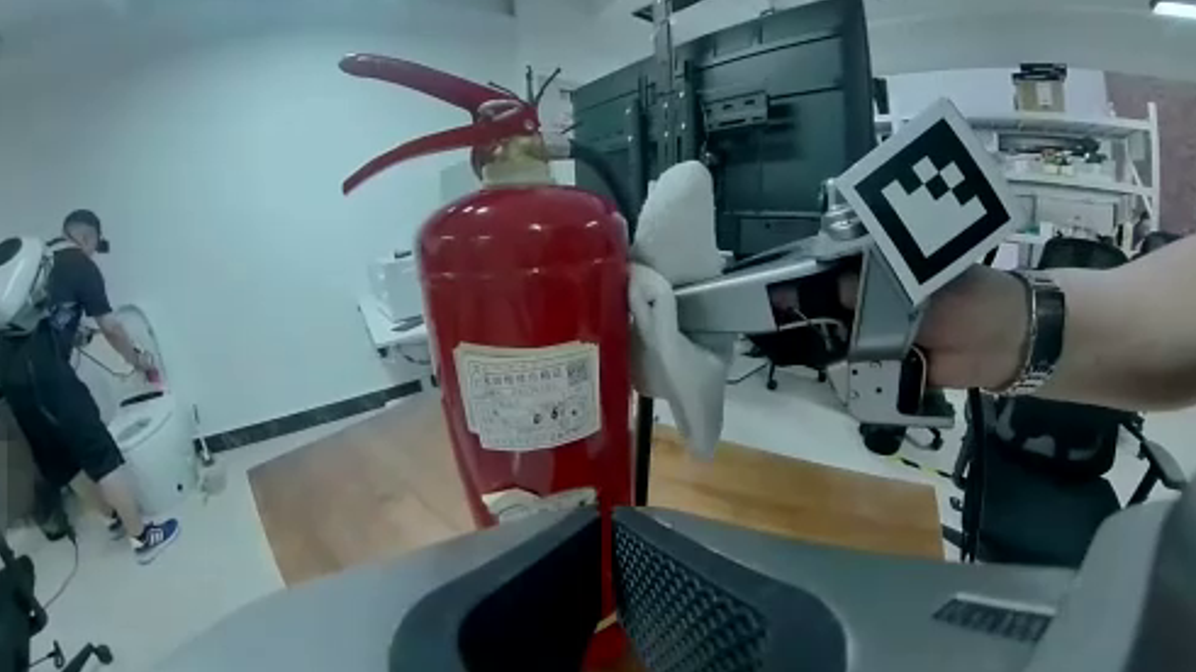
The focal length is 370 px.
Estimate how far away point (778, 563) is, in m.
0.066
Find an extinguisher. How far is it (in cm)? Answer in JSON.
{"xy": [527, 361], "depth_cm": 17.2}
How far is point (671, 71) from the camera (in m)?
0.971
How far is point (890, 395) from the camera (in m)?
0.159
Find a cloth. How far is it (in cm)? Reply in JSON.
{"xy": [680, 230], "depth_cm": 21.9}
